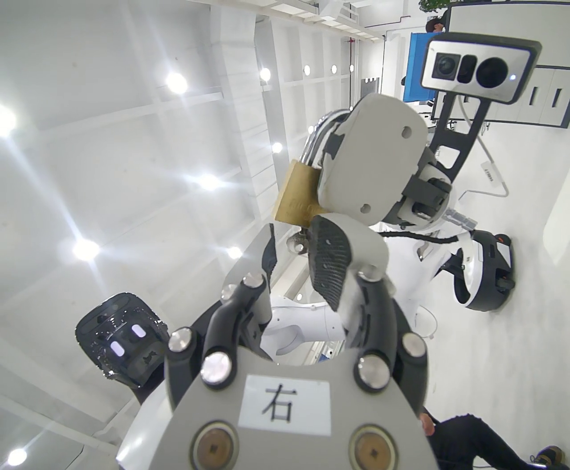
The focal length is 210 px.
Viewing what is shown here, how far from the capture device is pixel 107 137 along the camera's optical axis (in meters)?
2.25

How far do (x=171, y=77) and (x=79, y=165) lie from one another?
149.8 cm

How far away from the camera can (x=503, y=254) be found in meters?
1.12

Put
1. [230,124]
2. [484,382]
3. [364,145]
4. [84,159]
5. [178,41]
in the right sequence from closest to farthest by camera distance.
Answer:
[364,145] → [484,382] → [84,159] → [178,41] → [230,124]

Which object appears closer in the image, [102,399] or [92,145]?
[92,145]

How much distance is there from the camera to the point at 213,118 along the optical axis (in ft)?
10.67

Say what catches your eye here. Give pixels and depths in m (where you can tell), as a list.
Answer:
- padlock [296, 196]: 0.129 m
- small silver key [296, 244]

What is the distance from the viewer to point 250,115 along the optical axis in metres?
3.53

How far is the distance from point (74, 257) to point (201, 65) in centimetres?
289.6

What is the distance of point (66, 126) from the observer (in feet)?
6.04

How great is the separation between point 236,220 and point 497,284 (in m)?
3.83

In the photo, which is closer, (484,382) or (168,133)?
(484,382)

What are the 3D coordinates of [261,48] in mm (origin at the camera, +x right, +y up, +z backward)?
(-476, 3286, -3848)

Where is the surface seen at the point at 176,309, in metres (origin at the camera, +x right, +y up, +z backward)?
(-1.806, -1.406, -3.371)

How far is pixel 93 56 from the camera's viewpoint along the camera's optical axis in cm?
196.8

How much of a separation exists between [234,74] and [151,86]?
1.17m

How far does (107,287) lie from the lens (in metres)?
2.41

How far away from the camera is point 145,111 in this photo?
94.35 inches
